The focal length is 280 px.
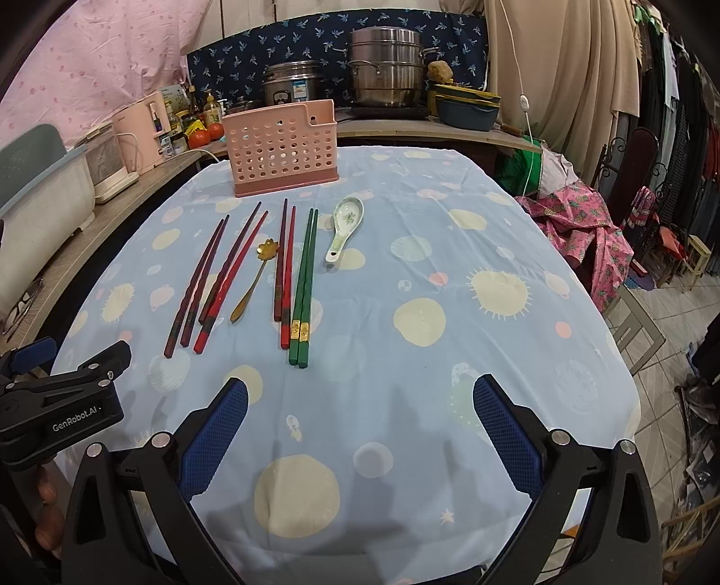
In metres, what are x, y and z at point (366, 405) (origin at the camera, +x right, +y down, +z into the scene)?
(0.003, 0.070, 0.180)

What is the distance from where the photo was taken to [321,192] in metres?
0.408

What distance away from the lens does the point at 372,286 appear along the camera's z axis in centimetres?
26.2

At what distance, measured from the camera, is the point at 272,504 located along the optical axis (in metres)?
0.129

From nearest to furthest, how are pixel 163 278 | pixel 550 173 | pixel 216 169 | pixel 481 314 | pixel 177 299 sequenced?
pixel 481 314
pixel 177 299
pixel 163 278
pixel 216 169
pixel 550 173

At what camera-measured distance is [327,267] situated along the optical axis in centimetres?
28.4

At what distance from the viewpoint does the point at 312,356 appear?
0.210 meters

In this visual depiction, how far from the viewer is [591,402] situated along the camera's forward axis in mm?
161

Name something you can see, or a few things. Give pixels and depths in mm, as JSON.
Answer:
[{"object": "gold flower-shaped spoon", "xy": [257, 279], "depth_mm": 275}, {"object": "white ceramic spoon", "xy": [344, 227], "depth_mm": 328}, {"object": "light blue patterned cloth", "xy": [450, 279], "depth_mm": 265}, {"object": "pink perforated utensil holder", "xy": [282, 149], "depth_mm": 387}]

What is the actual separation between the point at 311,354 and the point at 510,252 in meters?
0.255

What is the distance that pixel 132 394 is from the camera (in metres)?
0.175

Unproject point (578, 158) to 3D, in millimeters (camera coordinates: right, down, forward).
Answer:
(1035, -689, 890)

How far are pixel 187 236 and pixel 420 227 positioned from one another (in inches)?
13.05

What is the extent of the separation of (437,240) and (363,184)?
18.6 centimetres

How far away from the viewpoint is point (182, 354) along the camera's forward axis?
20.9 cm

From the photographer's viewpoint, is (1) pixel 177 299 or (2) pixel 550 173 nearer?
(1) pixel 177 299

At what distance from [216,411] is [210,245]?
1.005 feet

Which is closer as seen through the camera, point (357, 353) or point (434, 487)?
point (434, 487)
